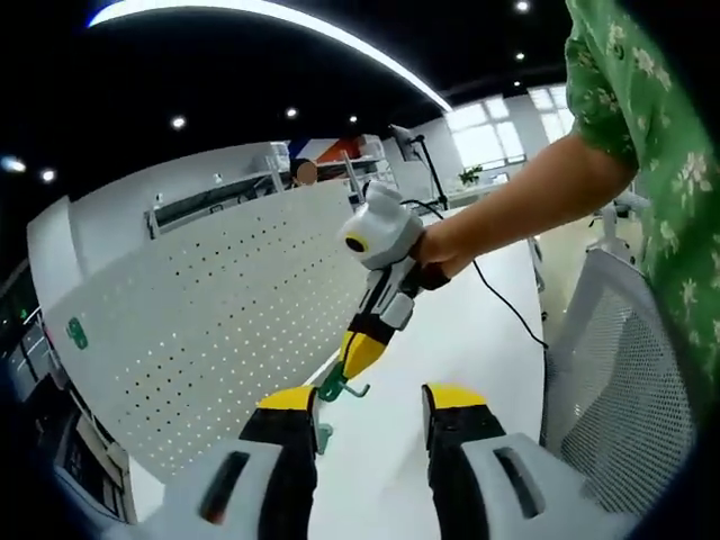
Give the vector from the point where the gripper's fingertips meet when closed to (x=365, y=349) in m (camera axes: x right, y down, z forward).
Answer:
(0.002, 0.018, 0.088)

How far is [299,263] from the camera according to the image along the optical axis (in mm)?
464

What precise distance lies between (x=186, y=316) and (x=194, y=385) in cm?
10.9

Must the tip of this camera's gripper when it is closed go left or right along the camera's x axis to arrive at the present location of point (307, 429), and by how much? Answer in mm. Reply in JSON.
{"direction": "left", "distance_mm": 19}

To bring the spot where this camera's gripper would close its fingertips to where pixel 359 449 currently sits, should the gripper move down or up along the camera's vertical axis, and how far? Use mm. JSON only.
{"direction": "down", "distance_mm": 188}

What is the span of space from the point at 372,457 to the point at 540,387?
244 millimetres

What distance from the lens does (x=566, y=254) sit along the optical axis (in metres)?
1.998

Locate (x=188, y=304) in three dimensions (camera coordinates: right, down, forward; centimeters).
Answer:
(-27.0, 4.4, 28.6)

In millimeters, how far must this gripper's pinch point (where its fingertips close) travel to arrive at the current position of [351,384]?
321

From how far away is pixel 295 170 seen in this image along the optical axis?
1.545 meters

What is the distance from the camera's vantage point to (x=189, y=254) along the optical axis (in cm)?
29.3

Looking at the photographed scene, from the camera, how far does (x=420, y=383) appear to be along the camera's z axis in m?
0.350

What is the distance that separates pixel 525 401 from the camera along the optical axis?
0.746 feet

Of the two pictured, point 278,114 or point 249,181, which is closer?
point 249,181

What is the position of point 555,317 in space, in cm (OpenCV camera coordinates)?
(141.0, 31.5, 133.9)

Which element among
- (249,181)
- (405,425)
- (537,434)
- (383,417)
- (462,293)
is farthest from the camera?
(249,181)

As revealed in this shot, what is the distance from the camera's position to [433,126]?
484.3 cm

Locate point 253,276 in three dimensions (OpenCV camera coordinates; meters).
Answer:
(-0.196, 0.001, 0.383)

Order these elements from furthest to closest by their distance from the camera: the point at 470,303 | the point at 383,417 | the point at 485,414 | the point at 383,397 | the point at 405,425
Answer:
the point at 470,303, the point at 383,397, the point at 383,417, the point at 405,425, the point at 485,414

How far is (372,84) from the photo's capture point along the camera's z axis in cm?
293.6

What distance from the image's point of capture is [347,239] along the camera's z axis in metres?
0.246

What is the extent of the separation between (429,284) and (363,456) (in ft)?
0.806

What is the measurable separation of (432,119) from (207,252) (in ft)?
20.292

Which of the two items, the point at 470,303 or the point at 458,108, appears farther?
the point at 458,108

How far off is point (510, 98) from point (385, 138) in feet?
10.853

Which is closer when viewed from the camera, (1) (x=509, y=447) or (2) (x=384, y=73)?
(1) (x=509, y=447)

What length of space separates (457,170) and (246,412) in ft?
19.368
